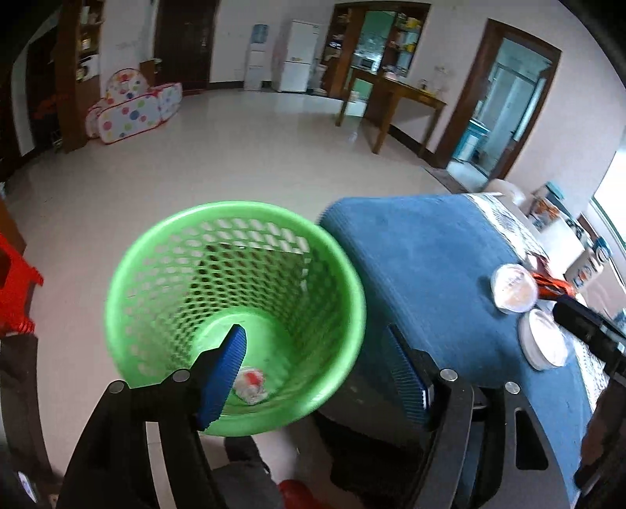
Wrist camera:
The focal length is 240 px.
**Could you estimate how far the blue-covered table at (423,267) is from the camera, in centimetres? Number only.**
25.3

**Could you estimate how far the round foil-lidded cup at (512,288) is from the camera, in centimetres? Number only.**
22.6

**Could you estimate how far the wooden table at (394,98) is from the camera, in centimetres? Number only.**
171.4

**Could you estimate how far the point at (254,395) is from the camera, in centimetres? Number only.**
32.4

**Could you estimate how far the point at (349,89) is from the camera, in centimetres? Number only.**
217.3

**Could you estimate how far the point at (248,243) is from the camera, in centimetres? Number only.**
33.4

